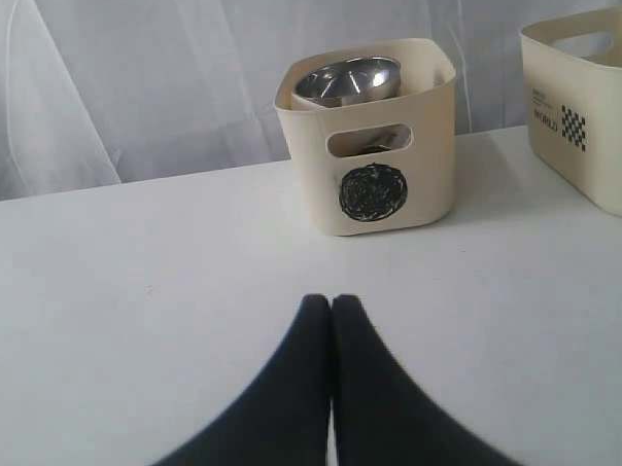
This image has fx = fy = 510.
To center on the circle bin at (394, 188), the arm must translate right.
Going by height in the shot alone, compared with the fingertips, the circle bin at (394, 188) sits higher.
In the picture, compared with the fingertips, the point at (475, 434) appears lower.
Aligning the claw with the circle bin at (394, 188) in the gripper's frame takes 0.066 meters to the right and 0.091 meters down.
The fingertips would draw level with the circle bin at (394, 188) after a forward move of 0.355 meters.
